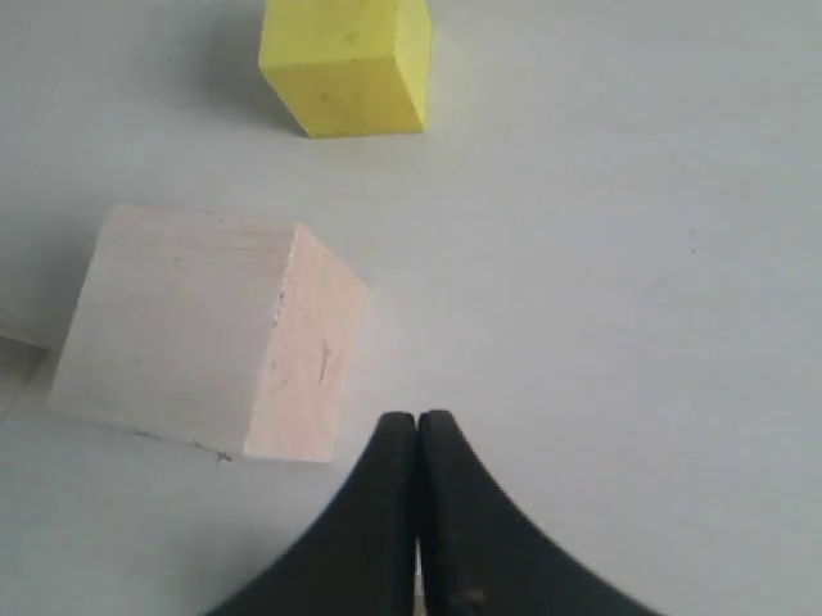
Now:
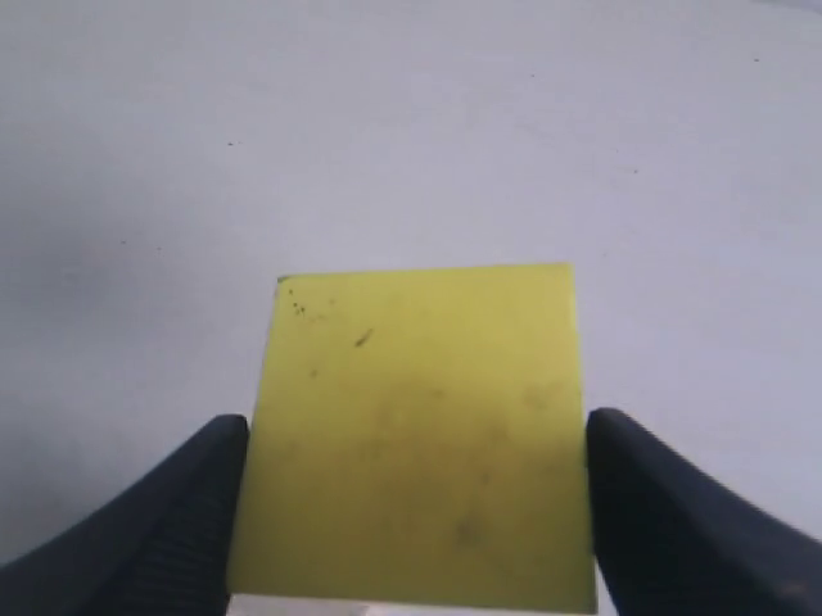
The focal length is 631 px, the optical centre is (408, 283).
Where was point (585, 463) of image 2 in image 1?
on the gripper
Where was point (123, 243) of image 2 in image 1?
[139, 65]
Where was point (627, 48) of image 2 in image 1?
out of view
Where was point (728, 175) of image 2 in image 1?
out of view
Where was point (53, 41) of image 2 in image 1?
out of view
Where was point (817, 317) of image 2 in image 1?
[718, 25]
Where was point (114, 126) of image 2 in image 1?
out of view
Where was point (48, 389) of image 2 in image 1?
[83, 184]
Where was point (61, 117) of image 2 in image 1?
out of view
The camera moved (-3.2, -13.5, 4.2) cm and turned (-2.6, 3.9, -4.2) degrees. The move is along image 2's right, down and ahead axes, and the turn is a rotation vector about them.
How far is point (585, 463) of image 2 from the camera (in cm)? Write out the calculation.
Same point in image 1: it moves with the camera, so can't triangulate
Depth ≈ 10.1 cm
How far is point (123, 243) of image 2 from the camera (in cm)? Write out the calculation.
Same point in image 1: (139, 65)
Lens distortion: small
With the camera's turn undone = (139, 65) rotated by (2.6, -3.9, 4.2) degrees = (100, 3)
Parallax in y = 3 − 243 = -240 px
Pixels from centre = 3 − 283 = -280 px
Depth = (focal length × move down − pixels from centre × move ahead) / parallax = (631 × (-13.5) − (-280) × 4.2) / (-240) = (-8518.5 − (-1176)) / (-240) = -7342.5 / (-240) = 30.6 cm
